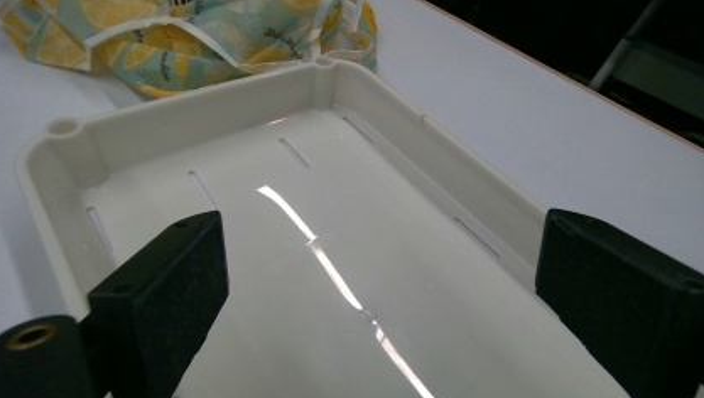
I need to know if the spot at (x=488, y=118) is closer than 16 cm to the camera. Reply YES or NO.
NO

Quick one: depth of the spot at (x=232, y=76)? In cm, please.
25.2 cm.

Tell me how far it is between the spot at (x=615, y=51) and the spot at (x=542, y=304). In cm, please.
approx 153.0 cm

